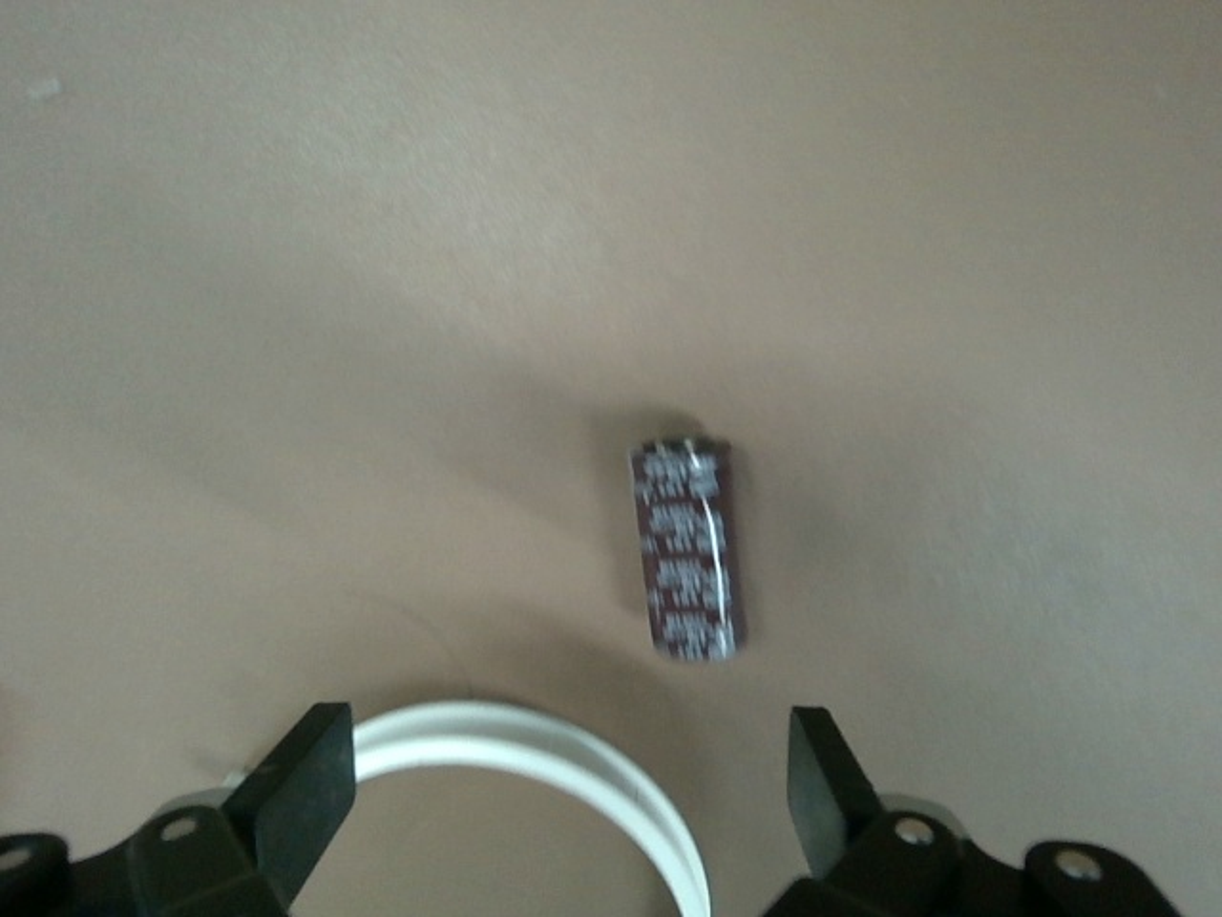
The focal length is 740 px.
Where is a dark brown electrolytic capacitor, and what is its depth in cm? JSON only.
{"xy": [680, 476], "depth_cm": 20.6}
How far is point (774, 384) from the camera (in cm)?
22.5
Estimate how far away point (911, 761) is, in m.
0.247
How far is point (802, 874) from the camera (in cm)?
25.7
